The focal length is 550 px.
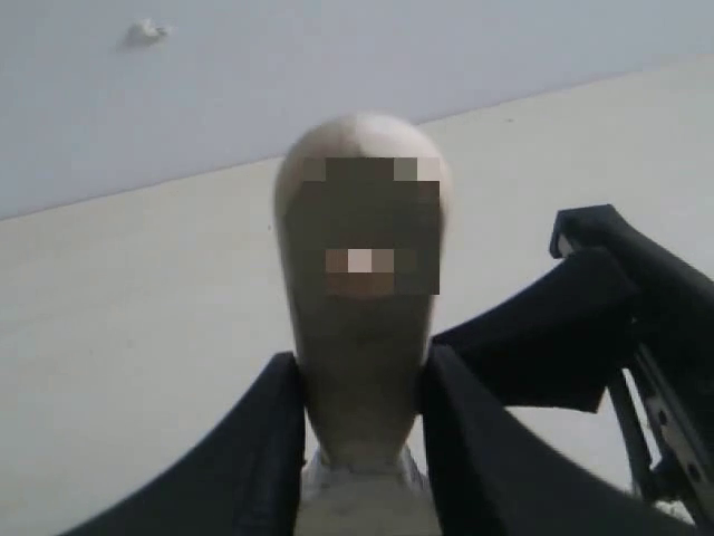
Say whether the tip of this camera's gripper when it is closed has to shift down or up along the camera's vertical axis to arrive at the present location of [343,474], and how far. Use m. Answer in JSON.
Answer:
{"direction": "down", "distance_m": 0.019}

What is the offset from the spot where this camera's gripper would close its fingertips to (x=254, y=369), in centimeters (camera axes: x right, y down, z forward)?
(-6.3, 4.6, 21.9)

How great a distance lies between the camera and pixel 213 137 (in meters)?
0.416

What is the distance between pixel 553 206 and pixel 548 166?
4.4cm

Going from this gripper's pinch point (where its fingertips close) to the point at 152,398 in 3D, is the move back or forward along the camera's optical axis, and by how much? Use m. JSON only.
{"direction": "forward", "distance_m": 0.205}

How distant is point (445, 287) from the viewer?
0.382 m

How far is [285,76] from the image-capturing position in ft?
1.303

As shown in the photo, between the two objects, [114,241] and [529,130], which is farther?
[529,130]

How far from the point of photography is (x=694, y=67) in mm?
567

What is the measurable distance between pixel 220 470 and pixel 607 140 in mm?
495

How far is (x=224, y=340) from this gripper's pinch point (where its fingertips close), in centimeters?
24.7

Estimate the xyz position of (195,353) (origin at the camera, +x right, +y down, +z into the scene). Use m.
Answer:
(-0.099, 0.069, 0.343)

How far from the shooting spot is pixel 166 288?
37.2 centimetres

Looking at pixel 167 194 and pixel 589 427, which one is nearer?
pixel 589 427

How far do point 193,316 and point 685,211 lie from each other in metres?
0.382

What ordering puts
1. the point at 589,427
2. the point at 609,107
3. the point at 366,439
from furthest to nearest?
the point at 609,107
the point at 589,427
the point at 366,439

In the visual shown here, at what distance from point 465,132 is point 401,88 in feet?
0.252

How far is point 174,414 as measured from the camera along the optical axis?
0.319 meters

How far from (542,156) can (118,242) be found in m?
0.346

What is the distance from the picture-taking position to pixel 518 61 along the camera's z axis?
47.8 centimetres

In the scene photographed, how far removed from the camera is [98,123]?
0.371m

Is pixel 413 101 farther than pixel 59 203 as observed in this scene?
Yes

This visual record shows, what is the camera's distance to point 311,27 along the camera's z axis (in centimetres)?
37.5

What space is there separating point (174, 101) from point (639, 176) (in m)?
0.373

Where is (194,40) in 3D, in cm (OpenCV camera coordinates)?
(-10.2, -12.9, 35.2)

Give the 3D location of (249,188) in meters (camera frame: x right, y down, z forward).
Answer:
(-0.083, -0.043, 0.433)

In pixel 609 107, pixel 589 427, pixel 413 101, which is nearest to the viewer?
pixel 589 427
